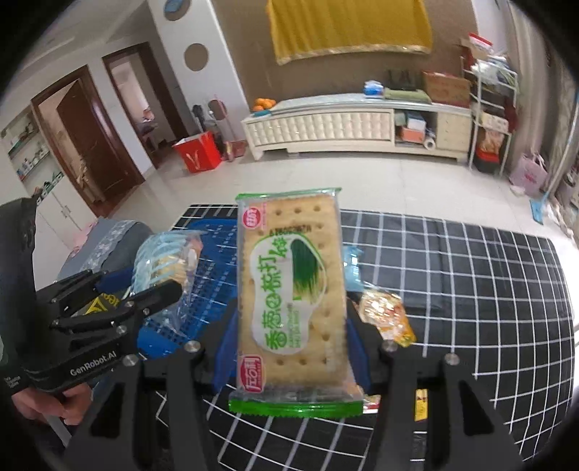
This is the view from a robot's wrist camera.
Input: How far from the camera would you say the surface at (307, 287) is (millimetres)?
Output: 107 millimetres.
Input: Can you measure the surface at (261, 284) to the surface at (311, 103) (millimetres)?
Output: 1617 millimetres.
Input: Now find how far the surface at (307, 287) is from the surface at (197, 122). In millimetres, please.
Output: 2424 millimetres.
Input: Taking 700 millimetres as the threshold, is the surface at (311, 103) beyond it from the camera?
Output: Yes.
